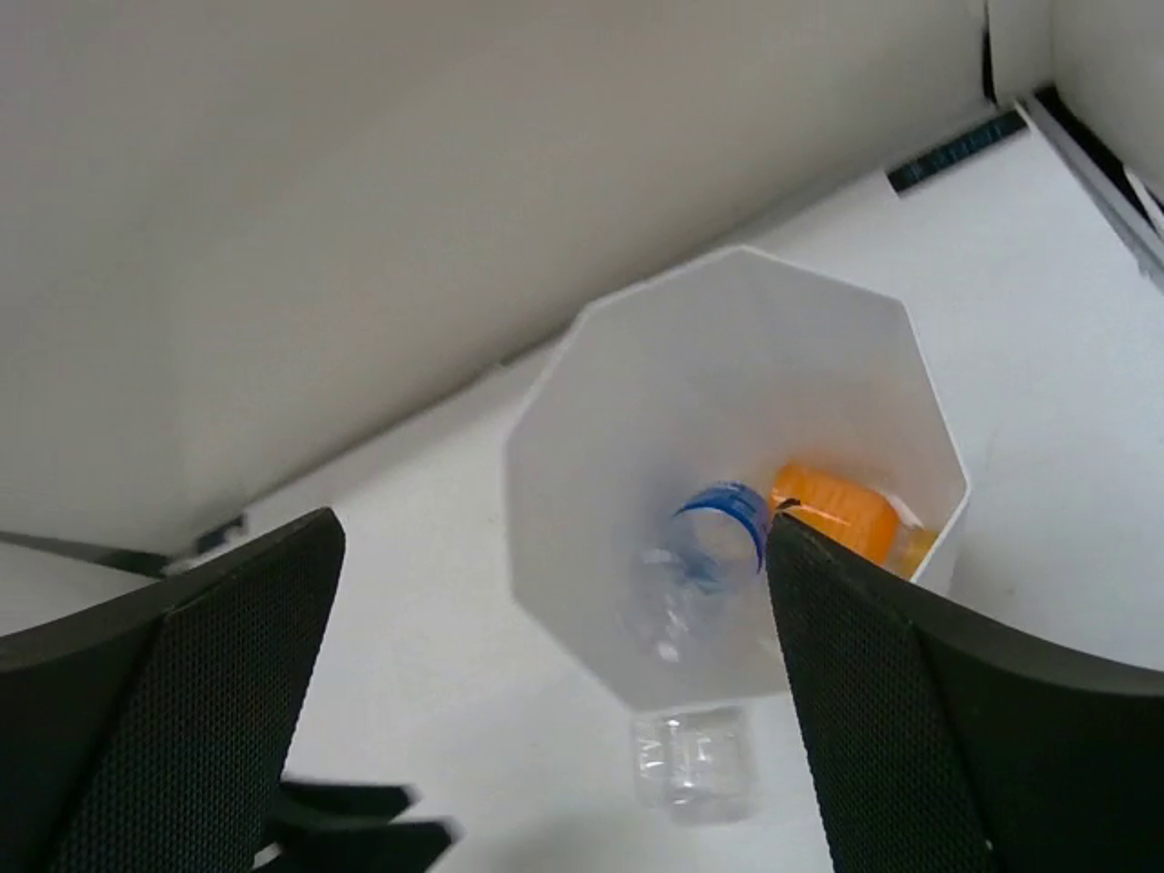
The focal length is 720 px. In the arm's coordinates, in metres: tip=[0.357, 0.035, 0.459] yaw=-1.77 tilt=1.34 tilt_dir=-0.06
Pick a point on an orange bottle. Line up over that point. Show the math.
Orange bottle: pixel (846, 510)
Going straight down, the gripper lands at: (903, 691)
Offset right in the image ≈ -0.010 m
Offset up in the image ≈ 0.120 m
Image right, in the arm's axes = (cos(yaw), sin(yaw)) = (cos(-1.77), sin(-1.77)) = (-0.198, -0.980)
Image up, in the arm's axes = (-sin(yaw), cos(yaw)) = (0.980, -0.198)
Move = offset right × image right + offset up × image up = -0.010 × (-0.198, -0.980) + 0.120 × (0.980, -0.198) = (0.120, -0.014) m
Target = tip + move = (0.357, 0.035) + (0.120, -0.014) = (0.477, 0.021) m
Distance to move = √(0.120² + (-0.014)²) = 0.121 m
Lined up before the move (within 0.02 m)? 0.121 ≥ 0.02, so no
